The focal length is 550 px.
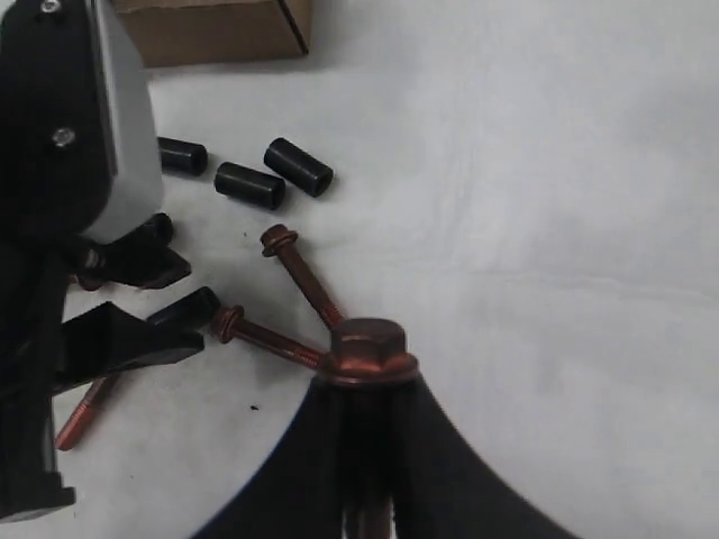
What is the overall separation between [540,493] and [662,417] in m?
0.06

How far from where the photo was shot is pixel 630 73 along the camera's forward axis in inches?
10.62

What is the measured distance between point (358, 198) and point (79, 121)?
0.540 ft

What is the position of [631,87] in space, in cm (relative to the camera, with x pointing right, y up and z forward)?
(13.0, 7.7, 26.8)

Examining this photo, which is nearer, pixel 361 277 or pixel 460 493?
pixel 460 493

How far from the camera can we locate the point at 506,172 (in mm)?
272

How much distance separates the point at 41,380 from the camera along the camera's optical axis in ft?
0.47

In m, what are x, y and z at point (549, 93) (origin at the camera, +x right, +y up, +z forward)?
(0.093, 0.076, 0.276)

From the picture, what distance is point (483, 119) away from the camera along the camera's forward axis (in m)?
0.28

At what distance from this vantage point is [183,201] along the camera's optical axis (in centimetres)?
30.4

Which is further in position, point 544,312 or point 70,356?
point 544,312

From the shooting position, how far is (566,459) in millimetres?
241

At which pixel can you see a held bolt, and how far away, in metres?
(371,352), 0.101 metres

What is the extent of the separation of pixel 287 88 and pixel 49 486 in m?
0.23

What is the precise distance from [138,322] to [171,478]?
3.94 inches

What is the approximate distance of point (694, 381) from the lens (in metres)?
0.24

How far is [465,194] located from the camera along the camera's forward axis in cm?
27.3

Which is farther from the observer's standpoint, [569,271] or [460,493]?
[569,271]
